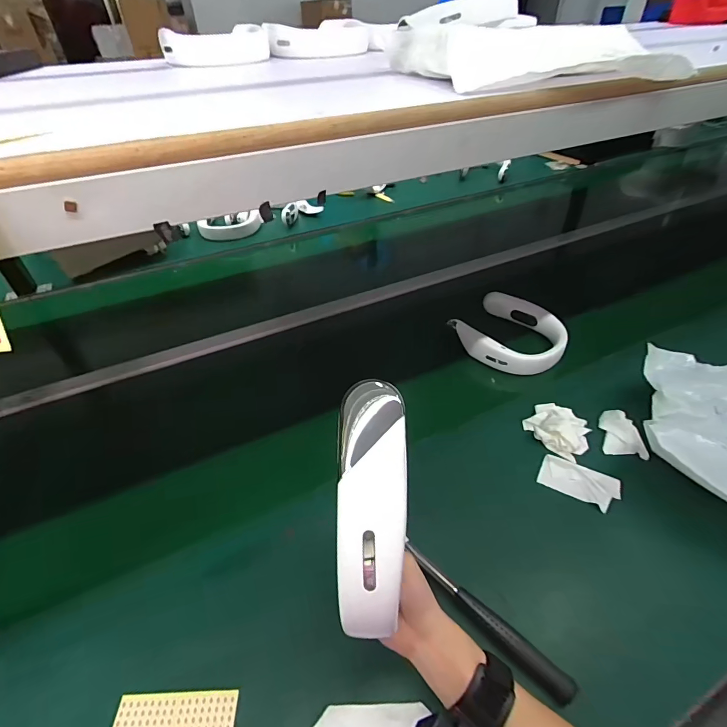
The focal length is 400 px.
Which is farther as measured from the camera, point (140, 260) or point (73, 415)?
point (140, 260)

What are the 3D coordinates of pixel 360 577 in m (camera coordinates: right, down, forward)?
(-0.002, 0.151, 0.284)

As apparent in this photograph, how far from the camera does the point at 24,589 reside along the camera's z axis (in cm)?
56.1

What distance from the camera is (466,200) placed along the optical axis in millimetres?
1424

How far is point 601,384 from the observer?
785 mm

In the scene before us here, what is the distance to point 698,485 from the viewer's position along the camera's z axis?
497 millimetres

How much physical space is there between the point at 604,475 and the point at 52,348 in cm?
130.0

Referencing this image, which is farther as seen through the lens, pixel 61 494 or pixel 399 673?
pixel 61 494

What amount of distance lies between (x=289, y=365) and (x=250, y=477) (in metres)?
0.724

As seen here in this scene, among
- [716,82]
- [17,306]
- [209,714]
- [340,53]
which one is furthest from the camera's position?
[17,306]

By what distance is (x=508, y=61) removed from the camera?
1.210ft

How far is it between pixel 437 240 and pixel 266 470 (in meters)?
1.024

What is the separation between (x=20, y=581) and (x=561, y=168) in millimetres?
1854

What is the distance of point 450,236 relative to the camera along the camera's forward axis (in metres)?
1.406

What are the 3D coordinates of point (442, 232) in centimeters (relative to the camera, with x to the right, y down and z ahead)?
(27.2, -45.0, 138.9)

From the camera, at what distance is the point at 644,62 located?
0.387m

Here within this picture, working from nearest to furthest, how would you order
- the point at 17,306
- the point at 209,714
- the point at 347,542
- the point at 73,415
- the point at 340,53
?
the point at 347,542
the point at 209,714
the point at 73,415
the point at 340,53
the point at 17,306

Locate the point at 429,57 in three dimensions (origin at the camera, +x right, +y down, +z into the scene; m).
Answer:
(0.070, -0.327, 0.431)

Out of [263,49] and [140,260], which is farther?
[140,260]

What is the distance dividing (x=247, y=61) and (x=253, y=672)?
3.062ft

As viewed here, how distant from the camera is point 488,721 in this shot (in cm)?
32.9

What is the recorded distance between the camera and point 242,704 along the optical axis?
0.390 meters

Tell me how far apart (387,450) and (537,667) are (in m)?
0.292
